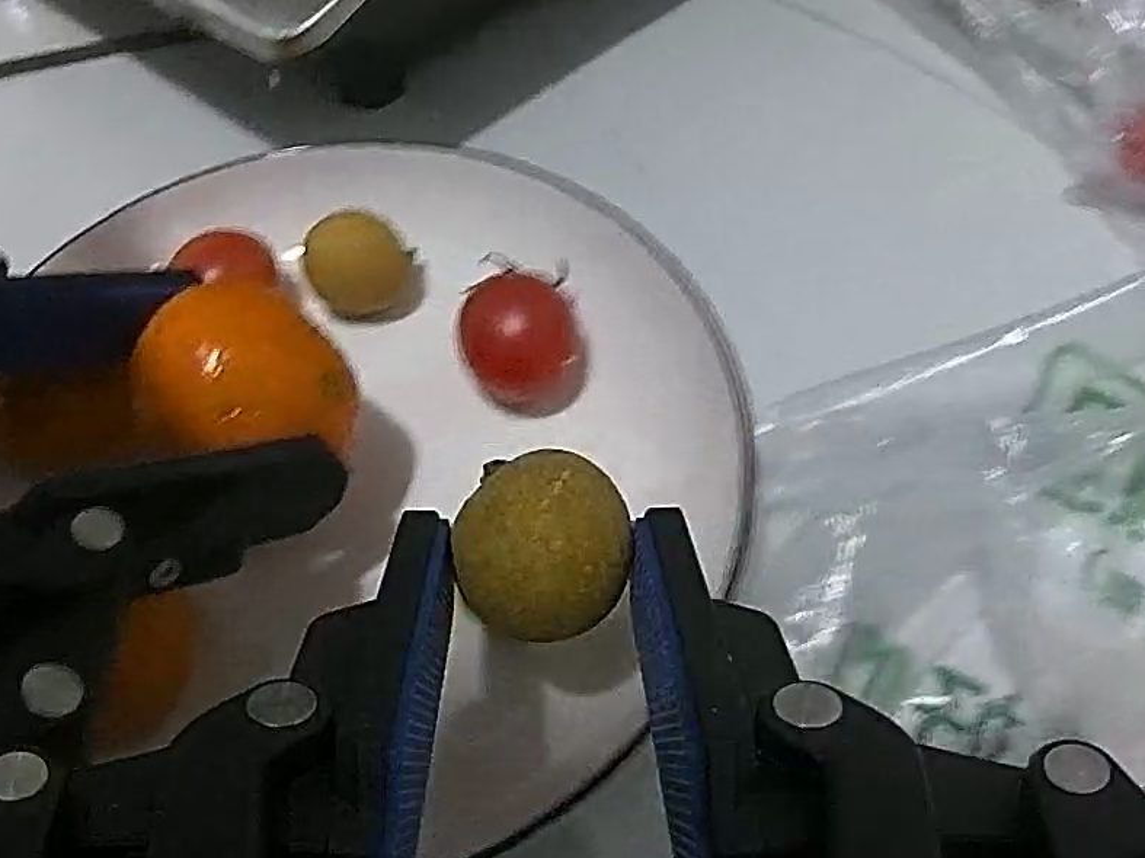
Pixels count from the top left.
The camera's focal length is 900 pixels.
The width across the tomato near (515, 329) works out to 2.4 cm.
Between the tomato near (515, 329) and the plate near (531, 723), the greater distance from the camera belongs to the tomato.
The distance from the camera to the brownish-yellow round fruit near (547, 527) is 11.4 cm.
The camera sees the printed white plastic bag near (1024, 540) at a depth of 16.7 cm.
